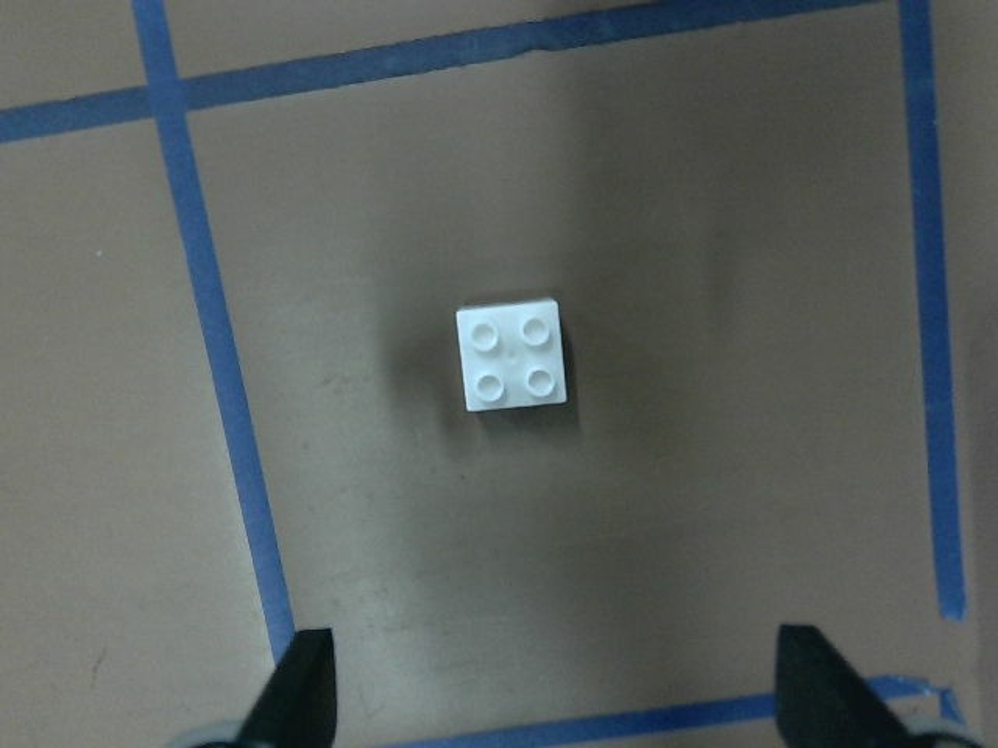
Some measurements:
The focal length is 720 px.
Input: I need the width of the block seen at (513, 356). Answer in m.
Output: Best guess: 0.03 m.
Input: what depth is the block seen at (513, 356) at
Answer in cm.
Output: I'd say 22 cm.
